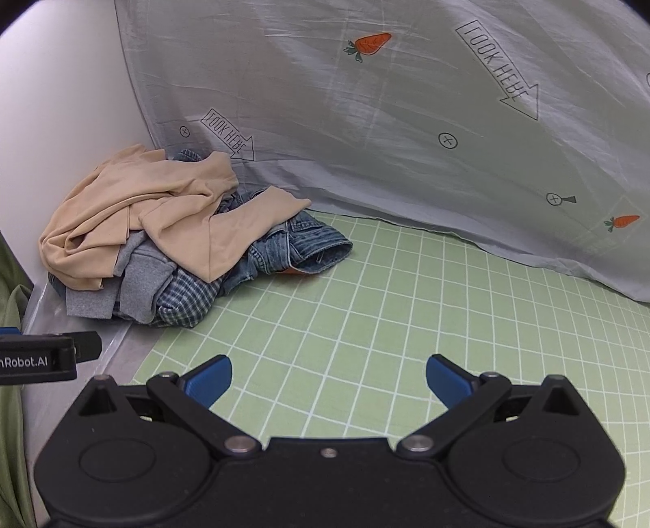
Can you tell how far point column 92, row 156 is from the camera in centimetres? Leave out the unit. Answer: 40
In this picture, how far from the camera is point column 422, row 229 in centimetres? Leave out the unit. Answer: 50
Which of these two is further from the camera: point column 356, row 404, point column 142, row 66? Answer: point column 142, row 66
Which is more close to camera, point column 273, row 174 or point column 463, row 213? Answer: point column 463, row 213
Point column 318, row 180 is how far from the camera in centimetres? Leave out the unit. Answer: 53
Please determine how far apart point column 463, row 213 and point column 422, row 229 are. In centimetres, please. Leave out the unit. Answer: 8
